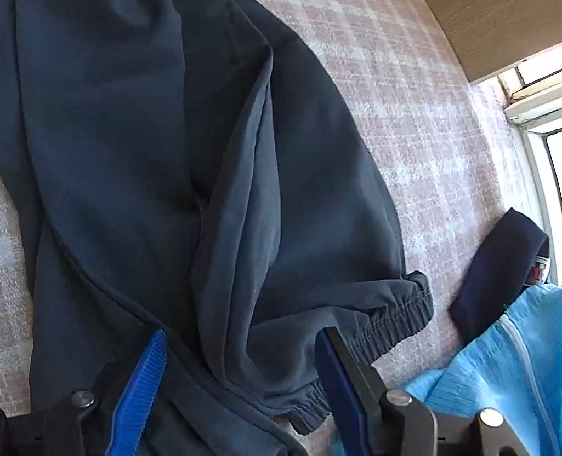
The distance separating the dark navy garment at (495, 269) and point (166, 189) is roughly 26.9 cm.
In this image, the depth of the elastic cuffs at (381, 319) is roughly 18.5 cm.
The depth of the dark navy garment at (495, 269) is 25.2 cm.
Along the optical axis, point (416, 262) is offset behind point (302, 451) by 5.7 cm.
